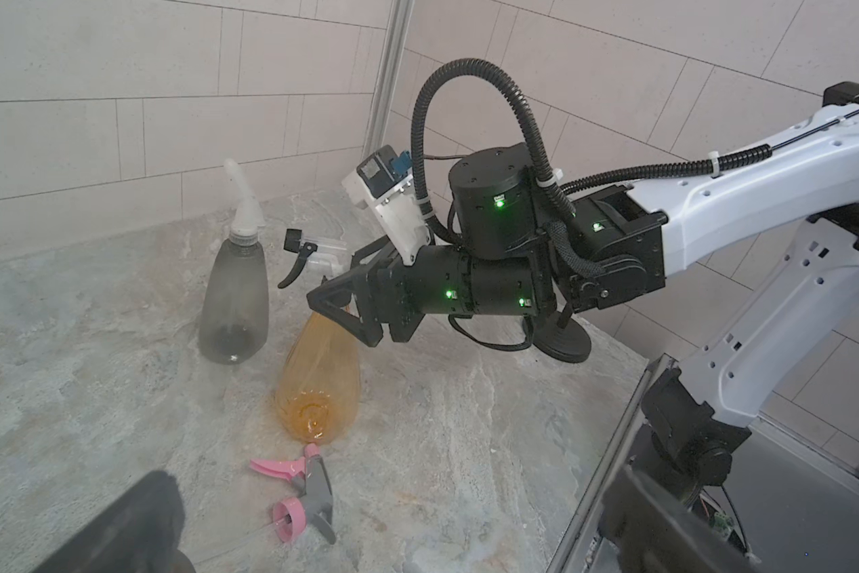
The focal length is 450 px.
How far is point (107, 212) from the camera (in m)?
0.70
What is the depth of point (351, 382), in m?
0.50
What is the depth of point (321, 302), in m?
0.41
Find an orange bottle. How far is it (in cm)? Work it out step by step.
Position in the image: (318, 390)
Edges: (283, 368), (359, 393)
Size in the image = √((359 - 283)² + (393 - 368)²) = 80 px
Physical size ≈ 8.6 cm
Depth = focal length × physical size / size in the image = 450 × 8.6 / 80 = 48.4 cm
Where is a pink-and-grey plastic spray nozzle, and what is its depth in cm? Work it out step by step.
Position in the image: (301, 509)
Edges: (272, 507), (331, 490)
Size in the image = √((331 - 272)² + (507 - 490)²) = 61 px
Physical size ≈ 5.5 cm
Depth = focal length × physical size / size in the image = 450 × 5.5 / 61 = 40.6 cm
